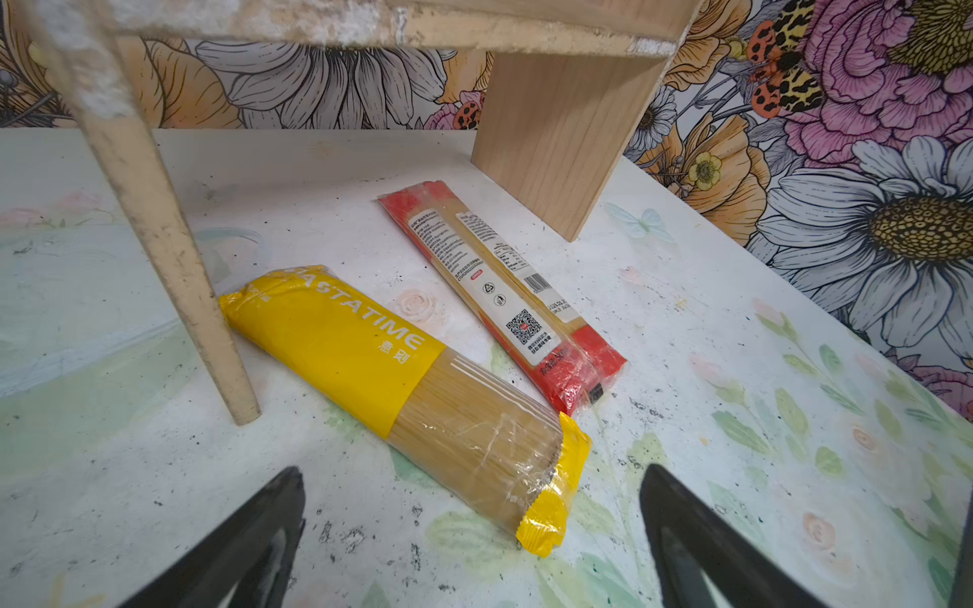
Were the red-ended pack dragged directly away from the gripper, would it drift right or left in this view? Right.
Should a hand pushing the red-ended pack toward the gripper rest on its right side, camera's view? Yes.
